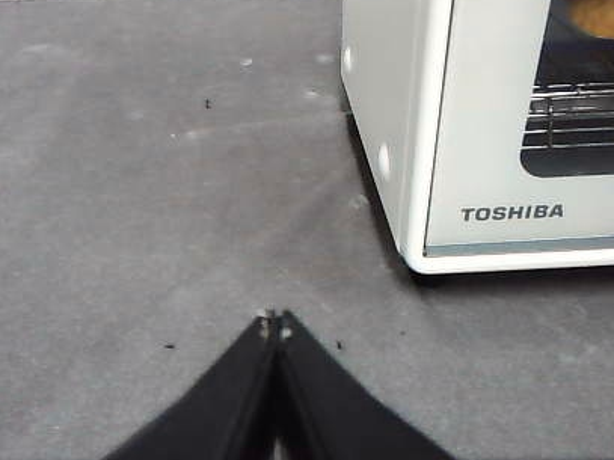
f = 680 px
the surface at [98, 196] depth (from camera):
0.381 m
estimated depth of the surface at [396, 55]:
0.280 m
the surface at [18, 382] z-depth:
0.271 m
farther of the surface at [353, 359] and the surface at [377, 240]:
the surface at [377, 240]
deeper object, the surface at [481, 263] vs the surface at [495, 86]:
the surface at [481, 263]
3D dist the surface at [353, 359] to the surface at [481, 263]:
0.067 m
